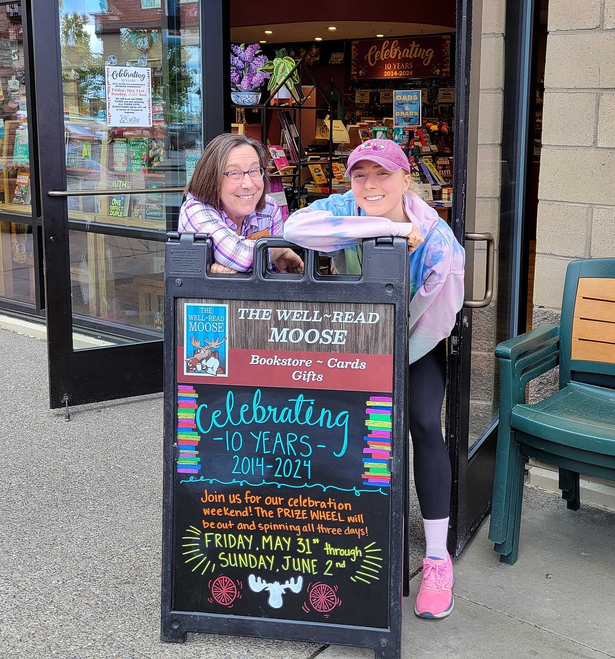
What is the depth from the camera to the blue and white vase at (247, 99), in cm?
568.8
